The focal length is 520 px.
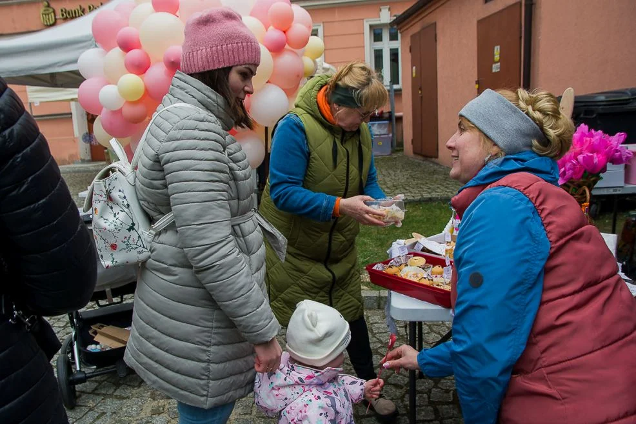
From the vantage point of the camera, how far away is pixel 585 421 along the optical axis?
1247 mm

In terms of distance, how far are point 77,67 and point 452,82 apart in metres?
7.37

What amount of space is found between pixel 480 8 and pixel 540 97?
8268 mm

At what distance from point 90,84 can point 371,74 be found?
3.02m

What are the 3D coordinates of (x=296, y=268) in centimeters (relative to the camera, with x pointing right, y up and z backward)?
(-11, -27, -252)

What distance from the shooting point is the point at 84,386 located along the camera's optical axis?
10.9ft

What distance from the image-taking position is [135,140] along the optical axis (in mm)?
4348

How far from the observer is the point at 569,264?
4.31 ft

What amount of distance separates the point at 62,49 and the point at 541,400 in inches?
211

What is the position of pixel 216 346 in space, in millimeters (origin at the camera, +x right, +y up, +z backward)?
(-321, -424, -1635)

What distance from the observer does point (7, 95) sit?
3.52 ft

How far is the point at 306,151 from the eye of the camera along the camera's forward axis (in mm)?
2324

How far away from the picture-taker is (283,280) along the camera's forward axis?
256cm

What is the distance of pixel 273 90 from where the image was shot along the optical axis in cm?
395

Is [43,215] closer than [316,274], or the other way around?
[43,215]

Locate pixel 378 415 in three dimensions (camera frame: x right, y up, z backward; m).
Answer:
(0.31, -1.05, -2.66)

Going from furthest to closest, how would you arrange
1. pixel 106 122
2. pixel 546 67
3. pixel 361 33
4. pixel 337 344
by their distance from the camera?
1. pixel 361 33
2. pixel 546 67
3. pixel 106 122
4. pixel 337 344

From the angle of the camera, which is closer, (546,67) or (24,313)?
(24,313)

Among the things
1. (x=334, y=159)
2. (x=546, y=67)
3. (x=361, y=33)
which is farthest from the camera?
(x=361, y=33)

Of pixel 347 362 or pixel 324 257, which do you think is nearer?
pixel 324 257

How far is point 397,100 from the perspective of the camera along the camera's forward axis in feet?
53.5

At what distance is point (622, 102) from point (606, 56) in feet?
6.73

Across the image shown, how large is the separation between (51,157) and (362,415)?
2.19 m
